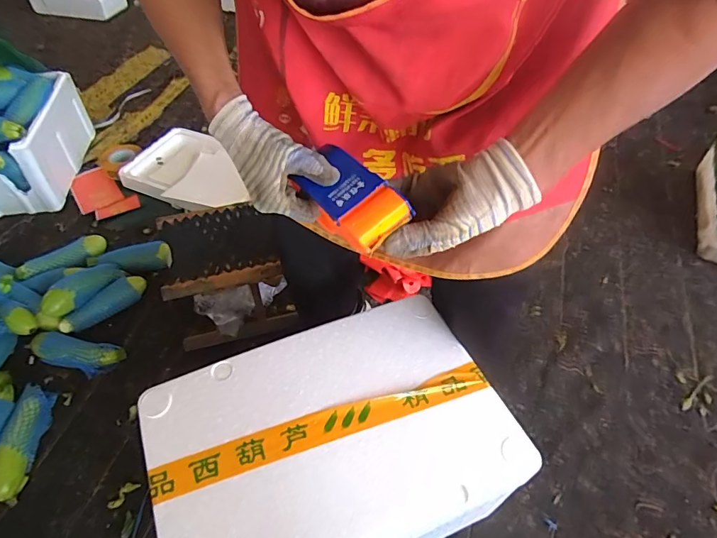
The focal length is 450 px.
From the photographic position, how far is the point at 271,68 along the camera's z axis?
54.2cm

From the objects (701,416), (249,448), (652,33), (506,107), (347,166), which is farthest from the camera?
(701,416)

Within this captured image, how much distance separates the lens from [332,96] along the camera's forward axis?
53.3 cm

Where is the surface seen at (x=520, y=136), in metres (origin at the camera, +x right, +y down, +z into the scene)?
(0.138, -0.114, 0.405)

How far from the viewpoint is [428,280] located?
1149 mm

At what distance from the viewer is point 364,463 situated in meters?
0.564

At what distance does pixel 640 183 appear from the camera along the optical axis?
1465 millimetres

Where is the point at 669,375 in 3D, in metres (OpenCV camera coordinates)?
(0.655, 0.226, 1.032)

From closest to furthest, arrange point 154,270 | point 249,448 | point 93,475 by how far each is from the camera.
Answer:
point 249,448
point 93,475
point 154,270

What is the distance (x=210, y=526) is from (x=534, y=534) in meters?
0.598

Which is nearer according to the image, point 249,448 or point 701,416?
point 249,448

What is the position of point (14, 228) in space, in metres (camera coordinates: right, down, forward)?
(-1.005, -0.119, 1.225)

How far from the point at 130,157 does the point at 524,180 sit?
1.341 meters

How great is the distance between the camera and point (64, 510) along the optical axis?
31.05 inches

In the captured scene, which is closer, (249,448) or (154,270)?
(249,448)

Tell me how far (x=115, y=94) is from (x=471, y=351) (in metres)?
1.706

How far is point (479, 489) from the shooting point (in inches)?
22.55

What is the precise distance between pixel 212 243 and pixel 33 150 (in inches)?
25.11

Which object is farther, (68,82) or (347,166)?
(68,82)

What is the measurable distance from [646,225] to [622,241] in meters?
0.135

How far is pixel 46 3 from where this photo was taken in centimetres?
206.3

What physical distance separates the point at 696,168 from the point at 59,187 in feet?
6.232

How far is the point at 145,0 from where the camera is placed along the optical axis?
39.5cm
